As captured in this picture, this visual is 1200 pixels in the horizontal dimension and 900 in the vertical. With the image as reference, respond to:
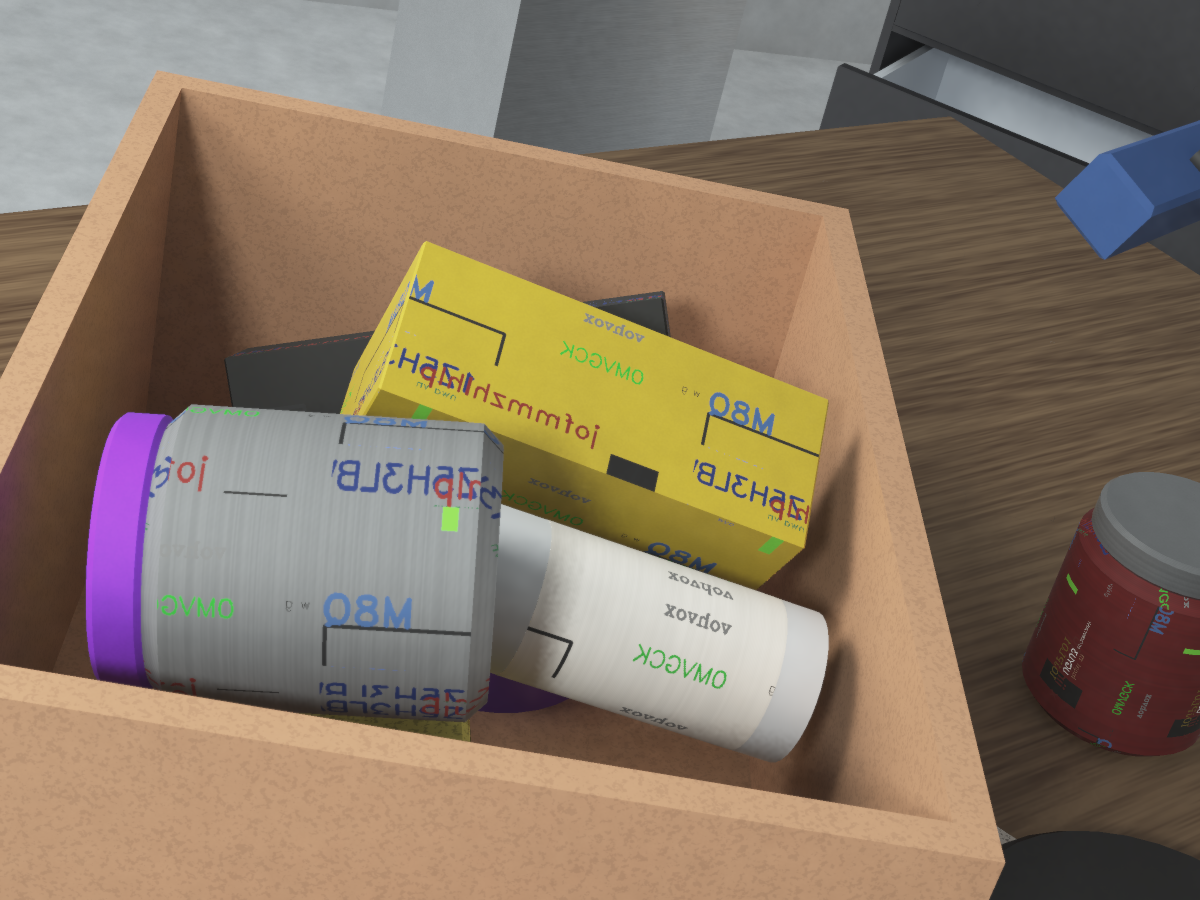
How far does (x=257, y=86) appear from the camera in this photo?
9.606ft

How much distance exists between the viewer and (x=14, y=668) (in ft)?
1.66

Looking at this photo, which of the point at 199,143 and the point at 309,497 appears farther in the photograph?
the point at 199,143

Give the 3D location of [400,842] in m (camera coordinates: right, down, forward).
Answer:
(-0.052, 0.103, 0.522)

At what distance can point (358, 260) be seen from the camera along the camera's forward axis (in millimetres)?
863

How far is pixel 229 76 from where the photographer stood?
2.94 m

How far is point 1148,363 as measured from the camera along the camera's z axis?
3.932ft

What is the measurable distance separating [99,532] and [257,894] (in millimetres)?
106

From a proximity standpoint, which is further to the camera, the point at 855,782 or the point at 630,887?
the point at 855,782

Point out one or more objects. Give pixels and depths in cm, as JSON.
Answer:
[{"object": "jar", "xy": [297, 560], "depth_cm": 53.3}, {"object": "bottle", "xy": [653, 639], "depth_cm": 63.3}]

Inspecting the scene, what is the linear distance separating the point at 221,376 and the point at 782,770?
0.32m

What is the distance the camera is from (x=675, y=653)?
0.64 m

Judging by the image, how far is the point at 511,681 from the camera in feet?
2.57

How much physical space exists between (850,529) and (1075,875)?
17.4 centimetres

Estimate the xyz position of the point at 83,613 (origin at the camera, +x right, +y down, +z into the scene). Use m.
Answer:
(-0.205, 0.065, 0.788)

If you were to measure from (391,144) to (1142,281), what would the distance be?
0.64 meters

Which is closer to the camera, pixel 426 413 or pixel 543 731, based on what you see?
pixel 426 413

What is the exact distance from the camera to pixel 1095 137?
1814mm
